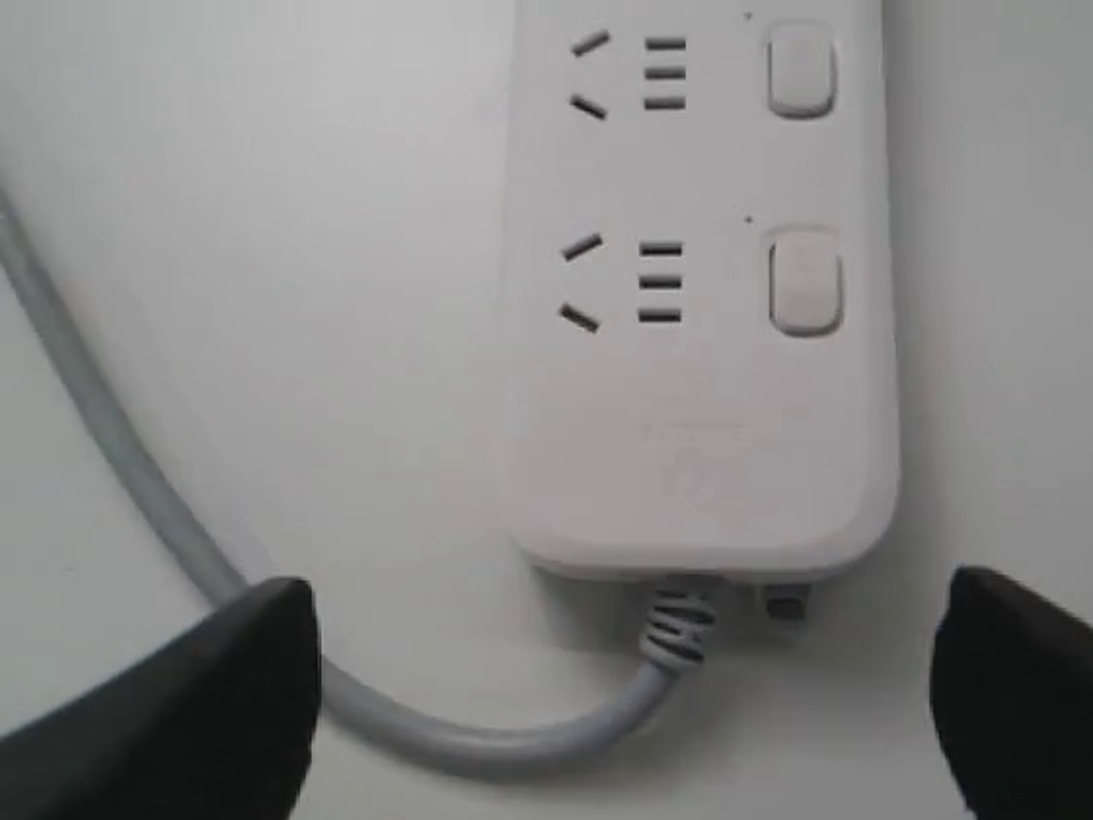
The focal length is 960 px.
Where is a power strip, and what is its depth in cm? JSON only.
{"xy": [698, 234], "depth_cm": 15.9}
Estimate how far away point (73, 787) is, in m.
0.071
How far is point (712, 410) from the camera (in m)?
0.151
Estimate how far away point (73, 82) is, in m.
0.213
